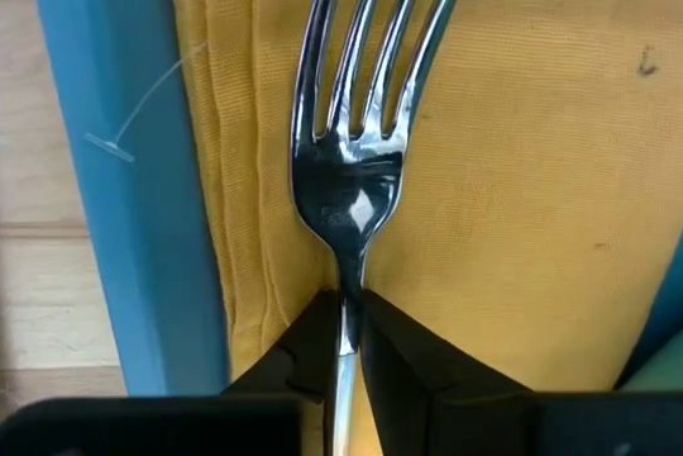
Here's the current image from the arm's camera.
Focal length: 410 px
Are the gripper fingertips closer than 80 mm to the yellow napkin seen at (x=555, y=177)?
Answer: Yes
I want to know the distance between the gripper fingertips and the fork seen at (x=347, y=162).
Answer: Around 0.041 m, I'd say.
